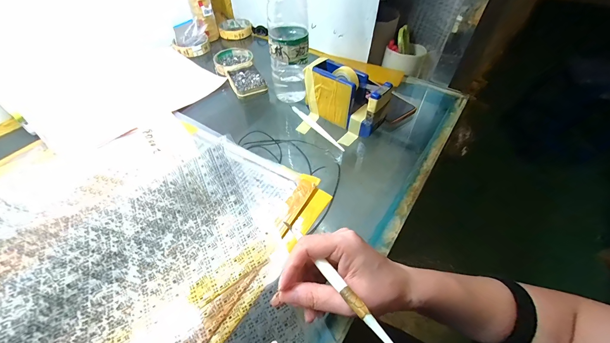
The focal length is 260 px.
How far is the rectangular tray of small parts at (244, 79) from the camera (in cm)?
50.8
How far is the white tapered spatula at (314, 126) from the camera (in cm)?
42.2
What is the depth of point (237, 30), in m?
0.665
